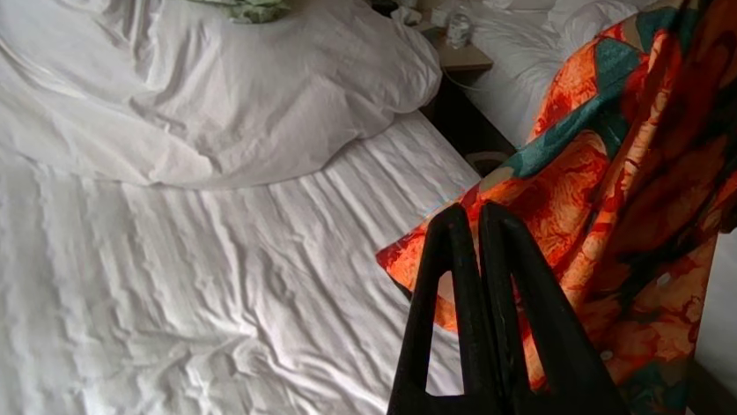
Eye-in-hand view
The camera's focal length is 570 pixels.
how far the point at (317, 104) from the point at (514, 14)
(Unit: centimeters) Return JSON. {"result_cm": 127.6}
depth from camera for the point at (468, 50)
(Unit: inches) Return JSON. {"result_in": 78.0}
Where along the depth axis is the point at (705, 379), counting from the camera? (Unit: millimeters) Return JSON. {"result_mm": 1319}
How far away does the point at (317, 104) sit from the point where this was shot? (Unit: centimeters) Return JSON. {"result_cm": 112.4}
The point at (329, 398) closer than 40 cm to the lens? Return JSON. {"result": false}
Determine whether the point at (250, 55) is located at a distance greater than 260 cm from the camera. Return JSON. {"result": false}
